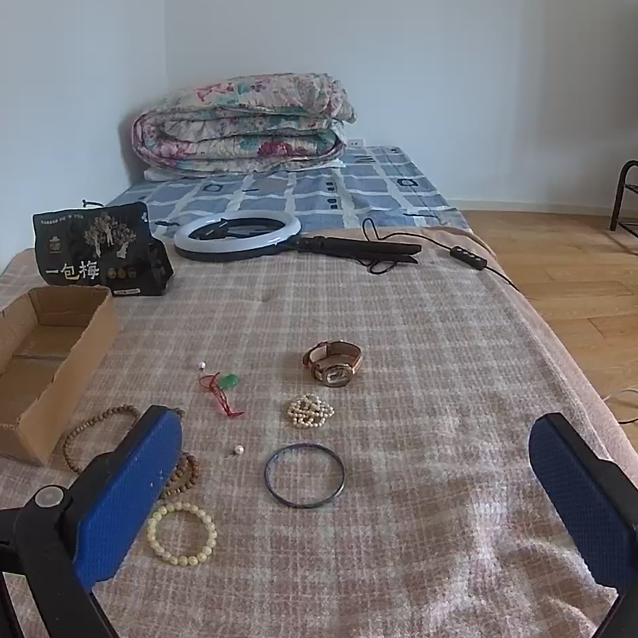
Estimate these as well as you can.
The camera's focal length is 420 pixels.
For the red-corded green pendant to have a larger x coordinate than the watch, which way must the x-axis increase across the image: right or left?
Left.
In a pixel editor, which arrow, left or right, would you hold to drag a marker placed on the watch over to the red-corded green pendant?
Left.
